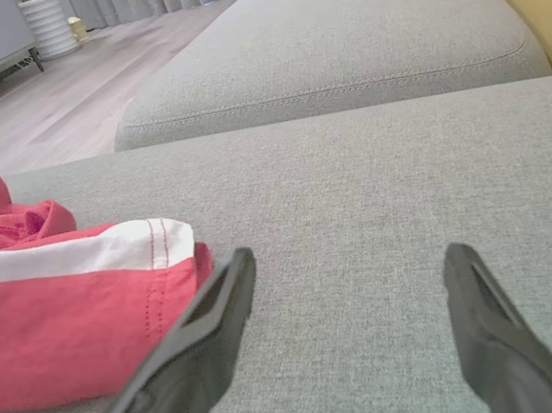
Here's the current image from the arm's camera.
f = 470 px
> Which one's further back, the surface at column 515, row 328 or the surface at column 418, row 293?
That's the surface at column 418, row 293.
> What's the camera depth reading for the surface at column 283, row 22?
I'd estimate 689 mm.
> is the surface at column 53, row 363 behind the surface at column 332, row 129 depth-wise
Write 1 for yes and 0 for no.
0
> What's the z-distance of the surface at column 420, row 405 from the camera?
Around 137 mm.
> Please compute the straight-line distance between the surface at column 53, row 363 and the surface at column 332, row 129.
About 227 mm apart.
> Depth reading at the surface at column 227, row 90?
It's roughly 587 mm from the lens.
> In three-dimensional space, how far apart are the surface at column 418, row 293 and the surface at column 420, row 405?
Best guess: 46 mm.
